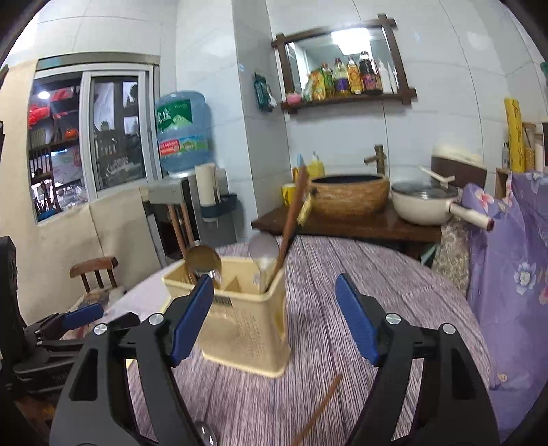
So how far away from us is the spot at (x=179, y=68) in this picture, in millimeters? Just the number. 948
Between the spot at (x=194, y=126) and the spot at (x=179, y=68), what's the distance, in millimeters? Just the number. 577
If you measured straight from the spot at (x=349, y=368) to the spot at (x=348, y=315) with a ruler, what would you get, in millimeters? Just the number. 209
